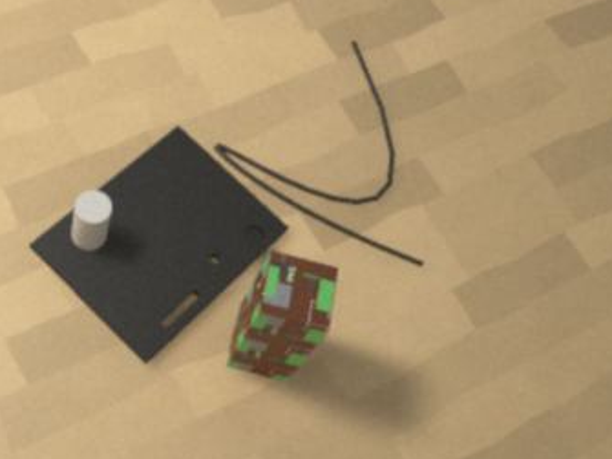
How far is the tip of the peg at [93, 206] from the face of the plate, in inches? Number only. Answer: 2.2
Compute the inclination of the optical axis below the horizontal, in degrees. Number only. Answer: 60
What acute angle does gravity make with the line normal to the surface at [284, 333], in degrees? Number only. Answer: 90
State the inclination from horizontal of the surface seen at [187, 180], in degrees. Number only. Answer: 0
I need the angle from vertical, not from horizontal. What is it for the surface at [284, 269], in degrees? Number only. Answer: 90
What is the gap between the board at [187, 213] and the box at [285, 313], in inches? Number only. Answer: 0.8
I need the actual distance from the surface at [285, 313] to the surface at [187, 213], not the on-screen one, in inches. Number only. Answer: 7.8
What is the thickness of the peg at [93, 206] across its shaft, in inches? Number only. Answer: 1.2
